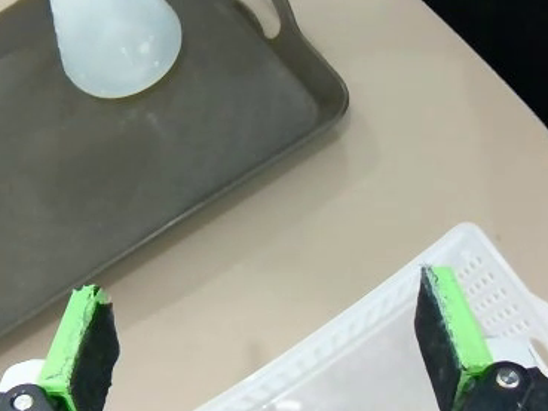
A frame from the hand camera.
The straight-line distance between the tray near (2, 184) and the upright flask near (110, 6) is 178 mm.
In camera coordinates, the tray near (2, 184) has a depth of 410 mm.
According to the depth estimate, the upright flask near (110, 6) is 347 mm from the camera.
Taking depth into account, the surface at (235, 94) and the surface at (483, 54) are 264 mm apart.
